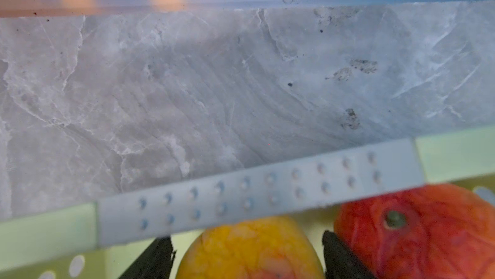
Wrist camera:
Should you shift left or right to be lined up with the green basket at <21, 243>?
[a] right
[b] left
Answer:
[b] left
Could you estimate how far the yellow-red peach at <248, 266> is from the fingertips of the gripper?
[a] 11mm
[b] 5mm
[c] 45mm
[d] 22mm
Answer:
[d] 22mm
